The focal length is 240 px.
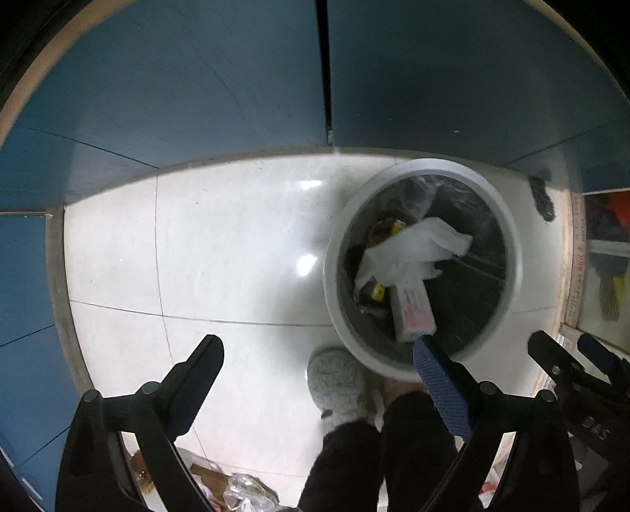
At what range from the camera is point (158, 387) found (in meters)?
0.067

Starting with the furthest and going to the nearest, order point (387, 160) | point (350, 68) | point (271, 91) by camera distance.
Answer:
point (387, 160), point (271, 91), point (350, 68)

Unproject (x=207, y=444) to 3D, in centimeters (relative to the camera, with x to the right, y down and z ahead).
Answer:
(-38.8, 66.8, 60.4)

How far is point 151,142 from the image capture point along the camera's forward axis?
0.299m

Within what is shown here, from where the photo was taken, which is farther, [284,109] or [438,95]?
[284,109]

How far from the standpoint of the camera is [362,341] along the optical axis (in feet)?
0.850

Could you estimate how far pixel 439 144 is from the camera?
35.7 cm

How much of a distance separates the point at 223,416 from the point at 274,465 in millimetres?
266

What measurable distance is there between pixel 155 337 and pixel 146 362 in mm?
123

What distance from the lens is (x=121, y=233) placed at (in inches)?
22.33

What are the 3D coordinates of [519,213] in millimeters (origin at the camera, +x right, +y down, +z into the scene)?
(553, -124, 476)

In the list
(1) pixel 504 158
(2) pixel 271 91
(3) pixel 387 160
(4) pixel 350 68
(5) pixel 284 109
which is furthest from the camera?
(3) pixel 387 160

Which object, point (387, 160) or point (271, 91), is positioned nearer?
point (271, 91)

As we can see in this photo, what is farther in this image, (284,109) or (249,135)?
(249,135)

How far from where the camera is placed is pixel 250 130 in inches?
13.06

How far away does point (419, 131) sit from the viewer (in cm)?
31.7

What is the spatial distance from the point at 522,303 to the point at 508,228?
1.501ft

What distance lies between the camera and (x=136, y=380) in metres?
0.605

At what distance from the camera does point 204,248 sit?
0.548 m

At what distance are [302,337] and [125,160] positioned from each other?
553 millimetres

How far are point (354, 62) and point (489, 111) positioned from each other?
0.181 meters

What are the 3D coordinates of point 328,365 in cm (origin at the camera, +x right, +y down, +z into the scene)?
(3.0, 25.1, 51.5)

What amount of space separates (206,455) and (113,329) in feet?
1.901
